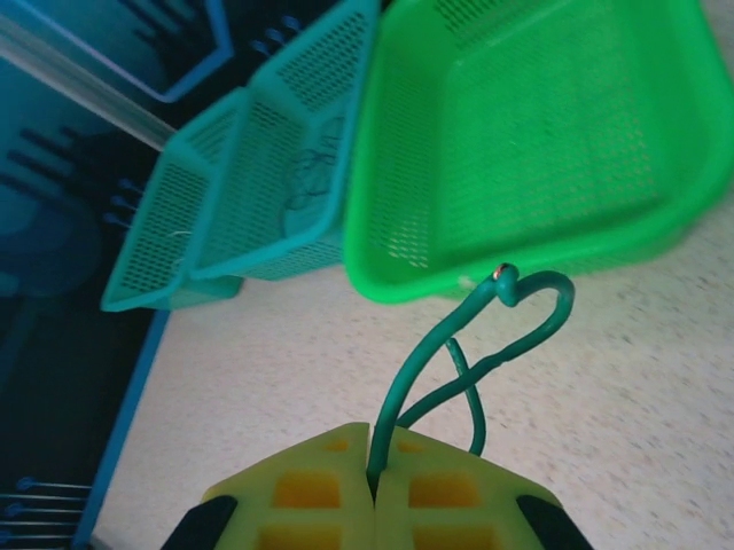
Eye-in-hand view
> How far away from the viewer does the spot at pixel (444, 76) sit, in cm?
51.9
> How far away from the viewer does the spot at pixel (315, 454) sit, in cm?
7.6
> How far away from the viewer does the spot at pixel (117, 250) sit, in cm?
81.3
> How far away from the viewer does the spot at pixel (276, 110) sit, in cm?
67.8
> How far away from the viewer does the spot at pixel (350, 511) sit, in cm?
6.0
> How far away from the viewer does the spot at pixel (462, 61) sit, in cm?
51.5
